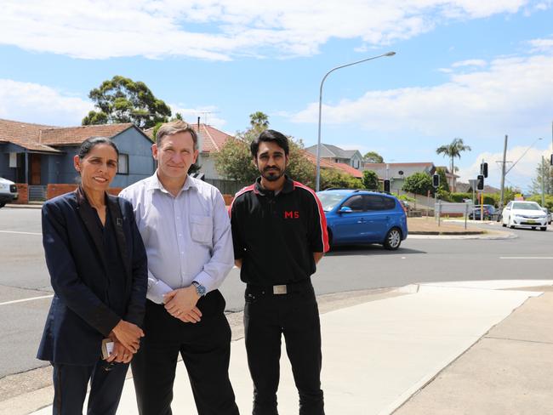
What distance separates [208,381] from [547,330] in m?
4.47

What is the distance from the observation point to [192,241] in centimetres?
301

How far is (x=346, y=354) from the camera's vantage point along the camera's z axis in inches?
207

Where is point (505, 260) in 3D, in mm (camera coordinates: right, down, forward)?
(5500, 1275, 13781)

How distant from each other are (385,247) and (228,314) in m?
9.06

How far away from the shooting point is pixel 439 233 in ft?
74.4

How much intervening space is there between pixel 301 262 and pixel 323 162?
178ft

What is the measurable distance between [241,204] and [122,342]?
1.10 meters

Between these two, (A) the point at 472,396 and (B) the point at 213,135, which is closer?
(A) the point at 472,396

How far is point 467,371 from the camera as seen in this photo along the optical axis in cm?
462

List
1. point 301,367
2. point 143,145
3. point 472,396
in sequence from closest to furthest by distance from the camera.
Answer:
point 301,367, point 472,396, point 143,145

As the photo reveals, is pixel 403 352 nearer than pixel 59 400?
No

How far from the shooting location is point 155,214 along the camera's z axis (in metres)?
3.01

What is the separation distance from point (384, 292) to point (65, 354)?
705 cm

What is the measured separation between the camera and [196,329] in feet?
9.81

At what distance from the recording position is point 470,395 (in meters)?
4.10

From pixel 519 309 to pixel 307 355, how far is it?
4.85 meters

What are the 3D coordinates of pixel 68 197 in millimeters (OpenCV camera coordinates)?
(-991, -47, 2736)

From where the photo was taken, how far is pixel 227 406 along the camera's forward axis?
10.0ft

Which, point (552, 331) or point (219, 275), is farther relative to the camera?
point (552, 331)

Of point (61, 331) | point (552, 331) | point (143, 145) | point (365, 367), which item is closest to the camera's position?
point (61, 331)

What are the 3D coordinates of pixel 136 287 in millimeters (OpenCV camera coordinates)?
(-676, 384, 2773)

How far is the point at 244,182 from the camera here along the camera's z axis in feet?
130
